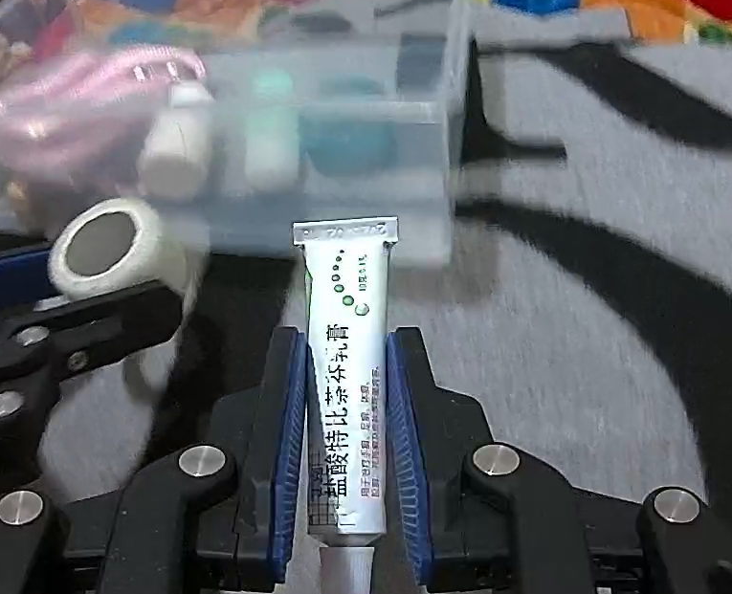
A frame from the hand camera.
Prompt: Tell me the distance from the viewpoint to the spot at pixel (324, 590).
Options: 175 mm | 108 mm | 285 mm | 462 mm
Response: 108 mm

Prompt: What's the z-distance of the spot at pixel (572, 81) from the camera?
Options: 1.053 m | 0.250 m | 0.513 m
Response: 0.250 m

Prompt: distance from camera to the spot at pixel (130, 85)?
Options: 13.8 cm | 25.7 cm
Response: 25.7 cm

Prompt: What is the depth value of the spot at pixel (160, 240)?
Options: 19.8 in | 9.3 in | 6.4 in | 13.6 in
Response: 6.4 in

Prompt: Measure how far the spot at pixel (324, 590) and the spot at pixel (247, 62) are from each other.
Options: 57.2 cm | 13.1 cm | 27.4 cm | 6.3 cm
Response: 27.4 cm

